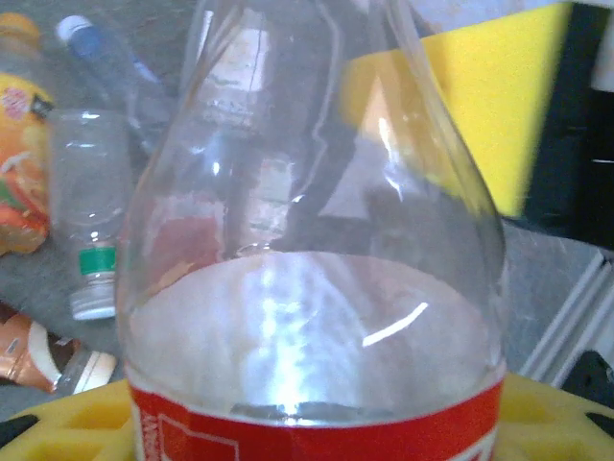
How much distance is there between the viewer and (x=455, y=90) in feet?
0.346

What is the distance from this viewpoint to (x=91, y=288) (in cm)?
26.8

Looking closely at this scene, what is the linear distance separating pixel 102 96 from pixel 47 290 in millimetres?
172

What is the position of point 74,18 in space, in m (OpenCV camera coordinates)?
(-0.210, -0.196, 0.344)

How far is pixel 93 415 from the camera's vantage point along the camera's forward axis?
6.8cm

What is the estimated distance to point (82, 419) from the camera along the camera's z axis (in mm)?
66

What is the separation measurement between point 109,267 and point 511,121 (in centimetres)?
27.0

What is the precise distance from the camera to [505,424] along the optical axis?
6.1 cm

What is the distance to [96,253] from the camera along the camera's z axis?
0.904 ft

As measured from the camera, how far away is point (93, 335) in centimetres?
29.6

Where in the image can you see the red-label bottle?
(307,289)

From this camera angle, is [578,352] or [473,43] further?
[578,352]

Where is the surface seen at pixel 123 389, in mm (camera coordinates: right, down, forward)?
(-36, 31, 74)

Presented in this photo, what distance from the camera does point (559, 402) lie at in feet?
0.210

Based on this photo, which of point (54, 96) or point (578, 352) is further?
point (578, 352)

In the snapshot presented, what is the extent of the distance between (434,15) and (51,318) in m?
0.678

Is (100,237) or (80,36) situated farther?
(80,36)
